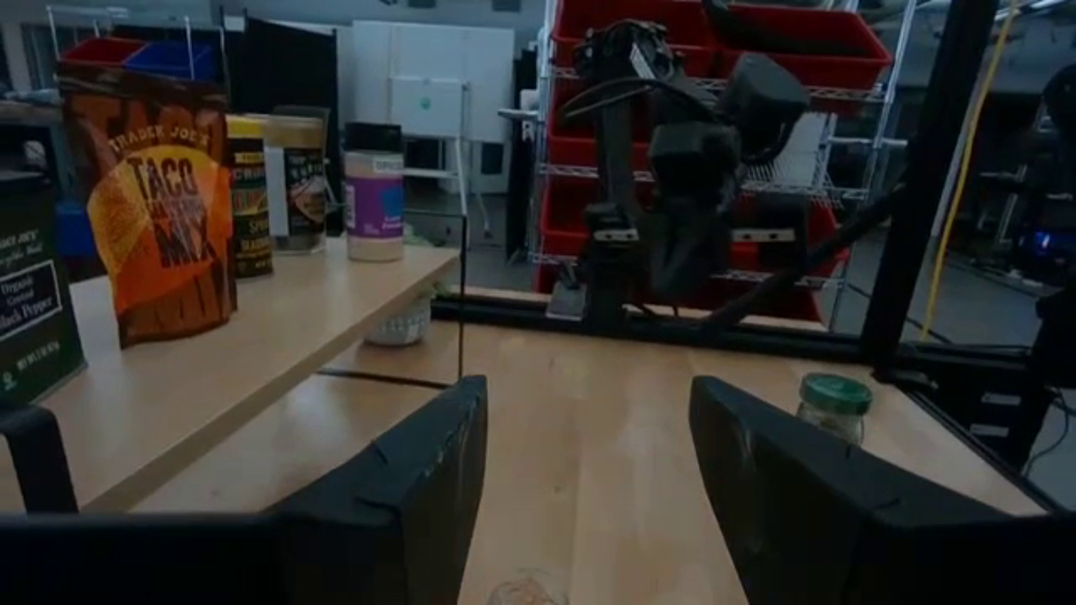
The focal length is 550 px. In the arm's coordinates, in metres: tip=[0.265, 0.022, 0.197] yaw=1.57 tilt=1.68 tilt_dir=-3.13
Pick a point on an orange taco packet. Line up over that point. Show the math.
Orange taco packet: pixel (162, 210)
Where the gripper would land: below the picture
Error right in the picture ≈ -0.192 m
Error up in the picture ≈ 0.155 m
Picture right, in the arm's axes = (cos(yaw), sin(yaw)) = (cos(1.57), sin(1.57)) = (0.001, 1.000)
Picture up, in the arm's axes = (-sin(yaw), cos(yaw)) = (-1.000, 0.001)
Move = error right × picture right + error up × picture up = -0.192 × (0.001, 1.000) + 0.155 × (-1.000, 0.001) = (-0.155, -0.192) m
Goal = tip + move = (0.265, 0.022) + (-0.155, -0.192) = (0.110, -0.170) m
Distance to move = √((-0.155)² + (-0.192)²) = 0.247 m
Lined up before moving (within 0.02 m)? 0.247 ≥ 0.02, so no
